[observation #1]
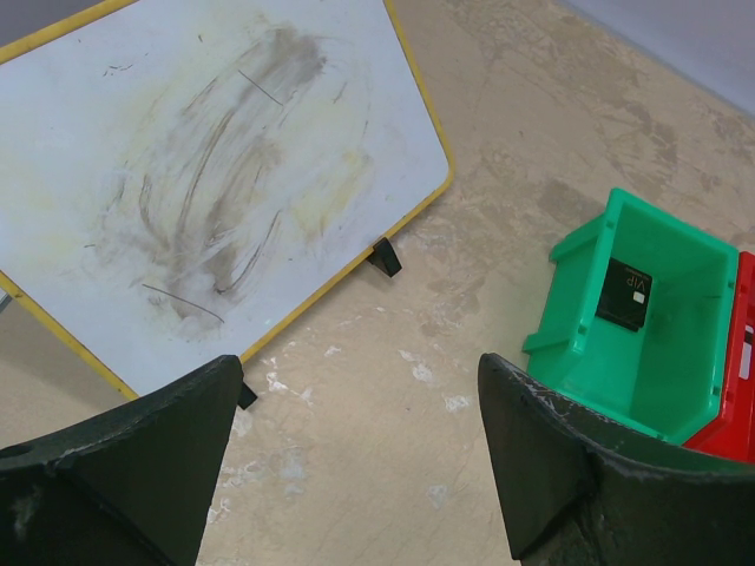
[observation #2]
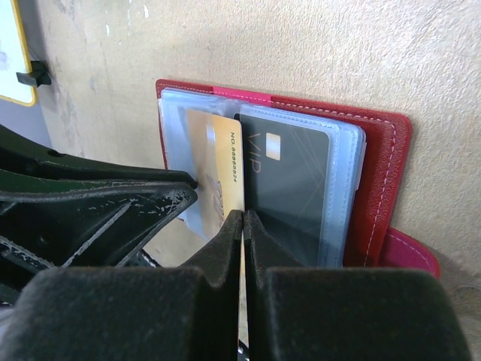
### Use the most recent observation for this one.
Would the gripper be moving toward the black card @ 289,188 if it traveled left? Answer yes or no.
No.

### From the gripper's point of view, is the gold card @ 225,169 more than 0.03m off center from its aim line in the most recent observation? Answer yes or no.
No.

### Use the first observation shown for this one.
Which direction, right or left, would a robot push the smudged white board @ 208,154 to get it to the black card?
Right.

